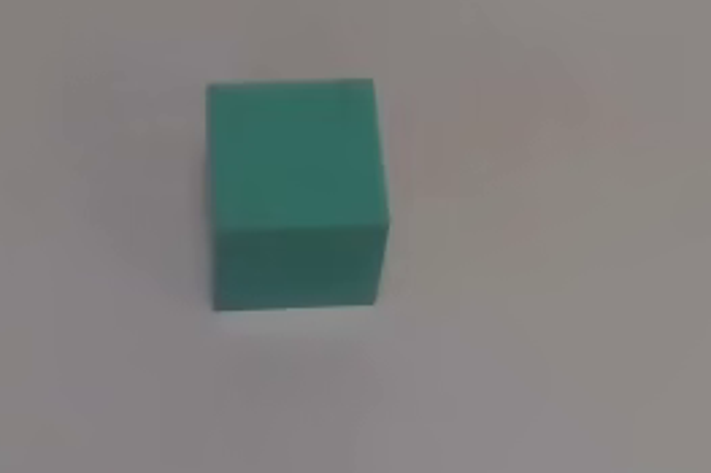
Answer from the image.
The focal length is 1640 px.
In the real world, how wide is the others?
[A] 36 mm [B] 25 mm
A
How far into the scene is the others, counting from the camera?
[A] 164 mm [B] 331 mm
B
